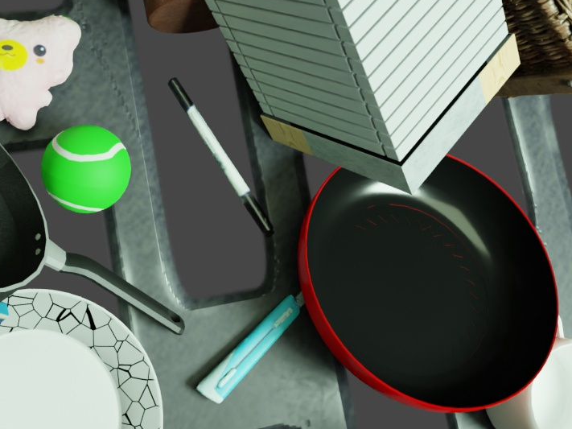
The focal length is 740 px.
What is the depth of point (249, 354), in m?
0.569
